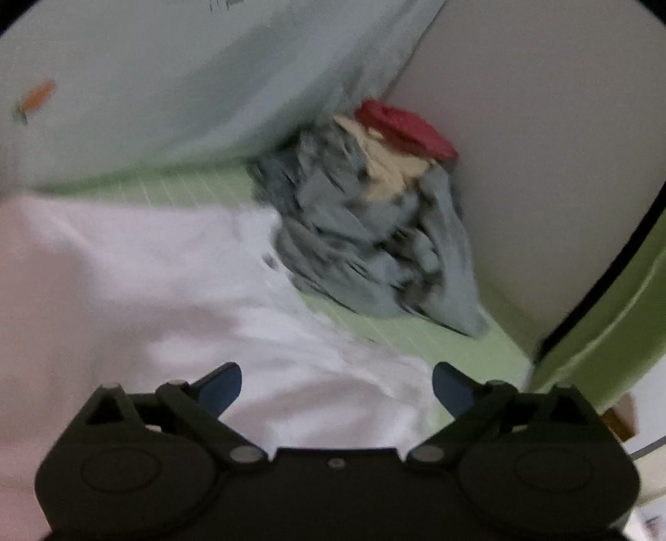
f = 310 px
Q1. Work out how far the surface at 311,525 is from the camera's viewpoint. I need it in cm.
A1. 4 cm

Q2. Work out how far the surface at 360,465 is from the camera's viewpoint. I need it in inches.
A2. 2 in

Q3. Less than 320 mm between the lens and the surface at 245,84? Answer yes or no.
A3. no

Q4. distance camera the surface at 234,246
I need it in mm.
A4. 347 mm

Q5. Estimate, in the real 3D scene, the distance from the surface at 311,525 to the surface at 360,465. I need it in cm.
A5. 2 cm

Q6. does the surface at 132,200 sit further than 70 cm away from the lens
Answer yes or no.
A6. no

